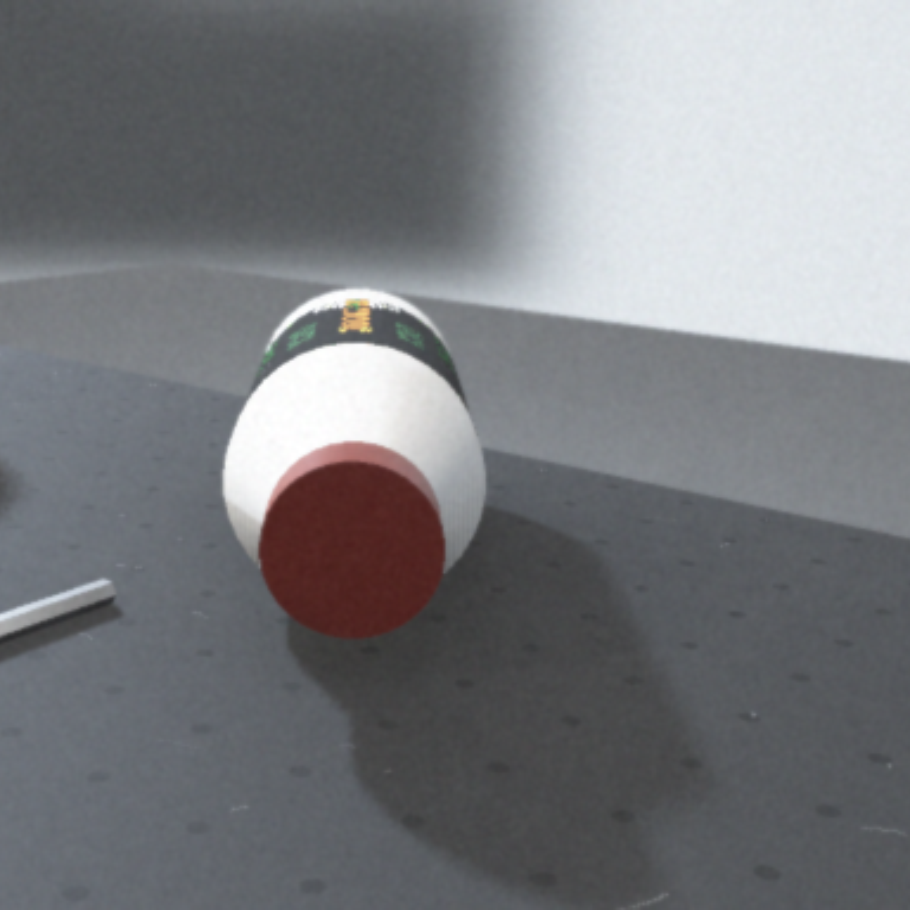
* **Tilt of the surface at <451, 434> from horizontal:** 59°
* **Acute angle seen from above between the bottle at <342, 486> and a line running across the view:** 86°
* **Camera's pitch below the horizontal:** 15°
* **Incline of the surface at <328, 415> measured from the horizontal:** 29°
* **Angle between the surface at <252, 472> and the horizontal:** 76°
